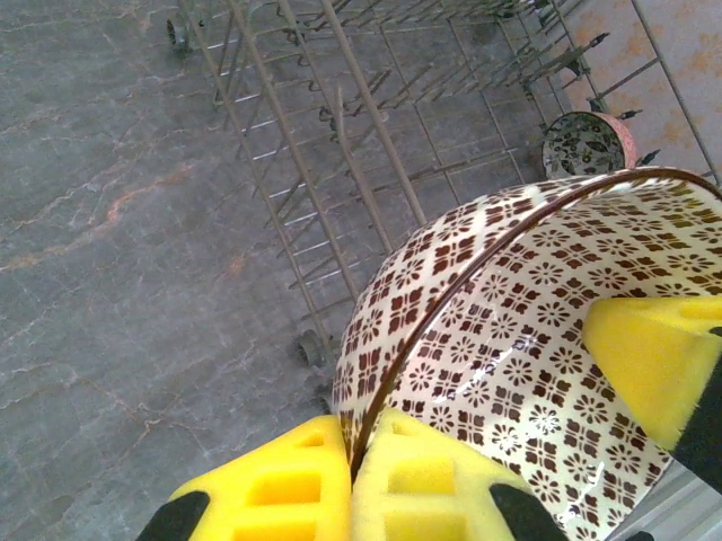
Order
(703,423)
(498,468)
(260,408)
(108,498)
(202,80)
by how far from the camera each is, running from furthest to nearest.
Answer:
(202,80)
(260,408)
(108,498)
(703,423)
(498,468)

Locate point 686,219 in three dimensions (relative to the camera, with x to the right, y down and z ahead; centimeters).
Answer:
(7.5, -1.2, 9.9)

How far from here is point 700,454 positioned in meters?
0.11

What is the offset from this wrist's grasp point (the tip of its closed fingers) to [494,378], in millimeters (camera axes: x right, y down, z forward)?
(47, 2, 59)

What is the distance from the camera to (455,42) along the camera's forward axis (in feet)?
2.01

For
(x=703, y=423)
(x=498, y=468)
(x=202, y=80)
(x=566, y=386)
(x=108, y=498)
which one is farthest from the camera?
(x=202, y=80)

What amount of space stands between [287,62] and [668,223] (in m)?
0.47

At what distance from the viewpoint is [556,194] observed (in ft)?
0.26

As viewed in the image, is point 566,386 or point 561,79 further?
point 561,79

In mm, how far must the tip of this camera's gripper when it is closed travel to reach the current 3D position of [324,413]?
335

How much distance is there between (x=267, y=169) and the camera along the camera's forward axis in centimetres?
44.8

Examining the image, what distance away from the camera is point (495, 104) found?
2.015 feet

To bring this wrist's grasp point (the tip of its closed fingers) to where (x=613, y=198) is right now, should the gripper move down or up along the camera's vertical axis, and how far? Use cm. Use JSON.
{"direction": "up", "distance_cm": 5.1}

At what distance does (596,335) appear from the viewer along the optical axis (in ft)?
0.44

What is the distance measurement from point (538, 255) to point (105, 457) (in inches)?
13.91

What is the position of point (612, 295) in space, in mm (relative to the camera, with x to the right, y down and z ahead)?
(81, 8, 139)

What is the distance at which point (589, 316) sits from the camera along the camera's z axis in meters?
0.14

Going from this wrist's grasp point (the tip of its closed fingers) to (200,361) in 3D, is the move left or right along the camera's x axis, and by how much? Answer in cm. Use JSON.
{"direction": "left", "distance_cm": 13.5}

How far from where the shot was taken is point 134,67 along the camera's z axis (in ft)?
1.38

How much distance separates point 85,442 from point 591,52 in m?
0.84

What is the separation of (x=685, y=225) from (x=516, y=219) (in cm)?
5.6

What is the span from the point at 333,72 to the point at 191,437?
41.4 centimetres

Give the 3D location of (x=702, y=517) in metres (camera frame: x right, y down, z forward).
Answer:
(0.457, 0.325, 0.582)

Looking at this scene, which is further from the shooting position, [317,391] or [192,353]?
[317,391]

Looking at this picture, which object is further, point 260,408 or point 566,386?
point 260,408

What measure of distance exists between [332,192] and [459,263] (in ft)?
1.35

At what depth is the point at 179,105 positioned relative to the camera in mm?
431
